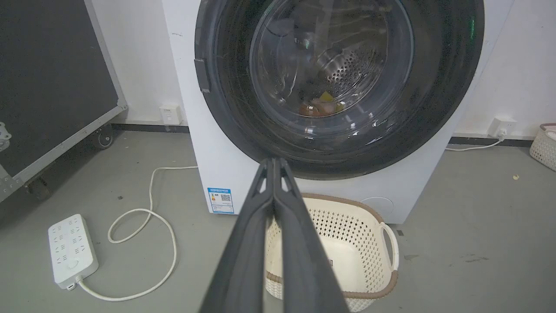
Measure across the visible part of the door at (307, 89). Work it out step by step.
True size ≈ 47.5 cm
Edge pixels: (208, 89), (467, 89)
Apparent size = 467 − 208 = 259 px
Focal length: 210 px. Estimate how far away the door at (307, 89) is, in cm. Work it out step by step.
Distance = focal length × true size ÷ apparent size = 210 × 47.5 ÷ 259 = 38.5 cm
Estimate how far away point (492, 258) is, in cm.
57.7
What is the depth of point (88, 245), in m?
0.584
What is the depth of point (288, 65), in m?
0.444
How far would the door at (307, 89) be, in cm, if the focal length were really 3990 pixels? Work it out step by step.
Distance = focal length × true size ÷ apparent size = 3990 × 47.5 ÷ 259 = 731.8 cm
